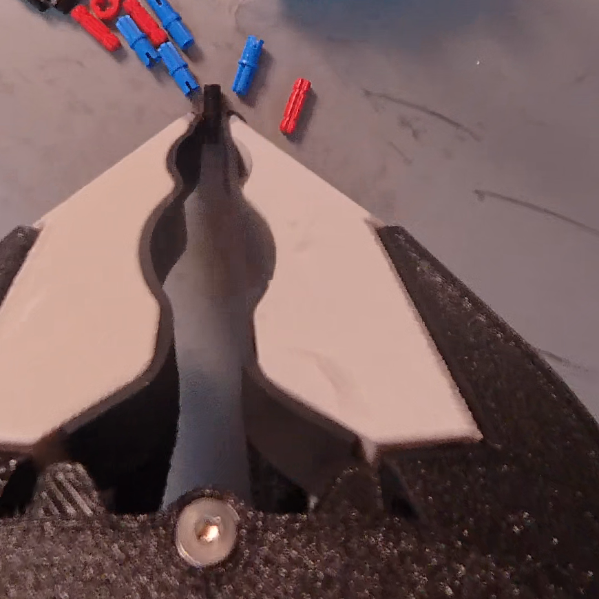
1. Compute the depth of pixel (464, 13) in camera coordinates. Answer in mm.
150 millimeters
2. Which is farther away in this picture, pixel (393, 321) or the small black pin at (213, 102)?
The small black pin at (213, 102)
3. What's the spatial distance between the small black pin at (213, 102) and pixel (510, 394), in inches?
4.0 inches
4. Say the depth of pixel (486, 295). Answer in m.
0.163 meters
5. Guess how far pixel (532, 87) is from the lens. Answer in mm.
156 millimeters
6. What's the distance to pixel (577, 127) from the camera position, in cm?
15.9 centimeters
